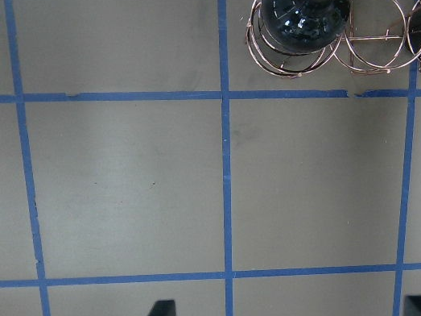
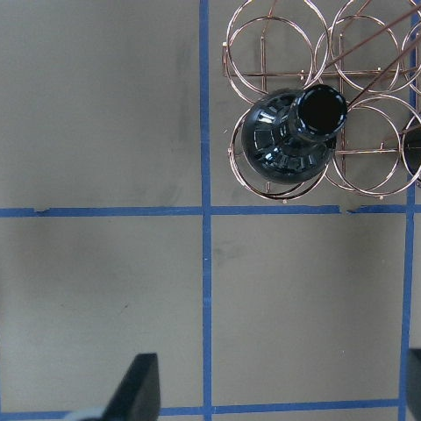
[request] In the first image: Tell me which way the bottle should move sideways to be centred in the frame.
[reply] left
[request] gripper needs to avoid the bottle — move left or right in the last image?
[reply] left
